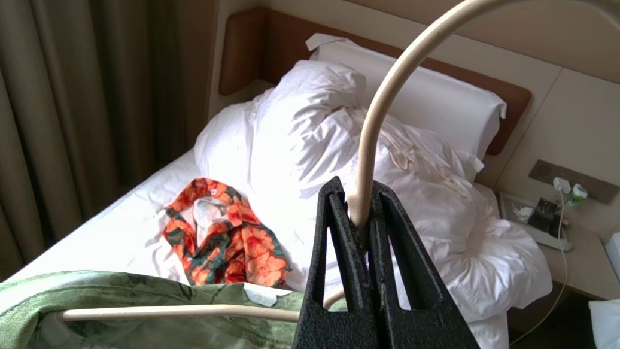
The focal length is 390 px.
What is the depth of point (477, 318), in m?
1.037
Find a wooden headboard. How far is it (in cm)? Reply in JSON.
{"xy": [265, 36], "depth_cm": 157.5}
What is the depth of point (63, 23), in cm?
145.9
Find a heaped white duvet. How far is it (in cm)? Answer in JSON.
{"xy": [305, 117], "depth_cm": 99.2}
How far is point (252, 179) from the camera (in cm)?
110.0
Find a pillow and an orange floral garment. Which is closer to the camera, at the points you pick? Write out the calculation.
Pillow: pixel (440, 103), depth ≈ 133.2 cm
Orange floral garment: pixel (239, 256), depth ≈ 94.6 cm
Comparison: 94.6 < 133.2
Closer: orange floral garment
